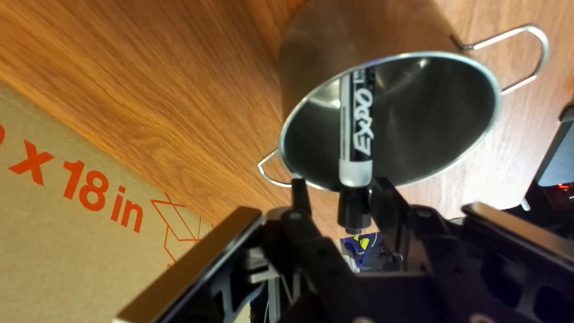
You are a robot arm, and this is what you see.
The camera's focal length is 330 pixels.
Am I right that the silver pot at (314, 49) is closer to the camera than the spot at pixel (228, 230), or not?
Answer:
Nope
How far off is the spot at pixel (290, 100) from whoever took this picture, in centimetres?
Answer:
Approximately 14.0 cm
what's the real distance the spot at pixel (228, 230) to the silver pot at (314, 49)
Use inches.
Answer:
Approximately 3.3 in
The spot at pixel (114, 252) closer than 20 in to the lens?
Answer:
Yep
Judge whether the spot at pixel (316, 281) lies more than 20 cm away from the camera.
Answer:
Nope
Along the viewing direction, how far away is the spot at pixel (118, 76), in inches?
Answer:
Approximately 7.9 in
